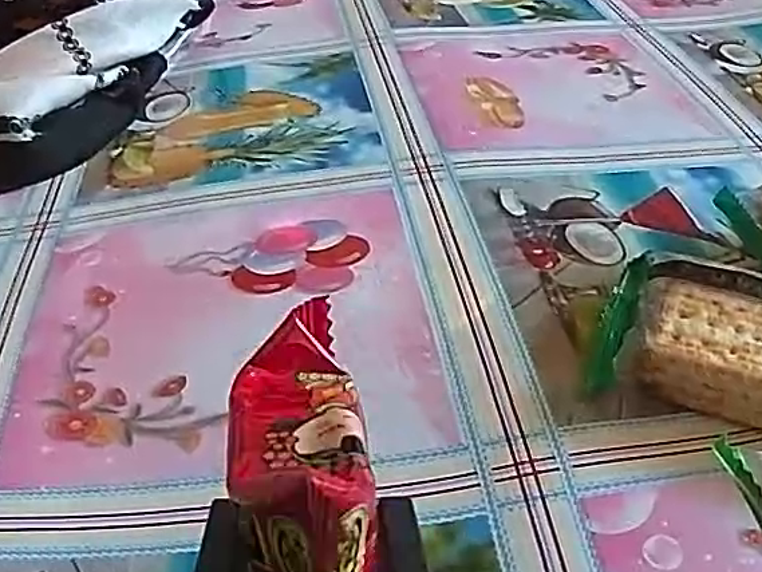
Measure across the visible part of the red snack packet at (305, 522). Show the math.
Real span ≈ 1.7 cm
Edge pixels: (250, 532), (376, 511)
Span in the image = √((376 - 250)² + (532 - 511)²) = 128 px
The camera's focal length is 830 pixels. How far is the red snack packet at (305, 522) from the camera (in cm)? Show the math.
Distance from the camera = focal length · real span / span in the image = 830 · 1.7 / 128 = 11.0 cm
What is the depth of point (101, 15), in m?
0.38
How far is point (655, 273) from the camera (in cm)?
22.3
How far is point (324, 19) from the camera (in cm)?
45.7
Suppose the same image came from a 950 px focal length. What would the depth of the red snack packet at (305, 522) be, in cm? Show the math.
Distance from the camera = focal length · real span / span in the image = 950 · 1.7 / 128 = 12.6 cm
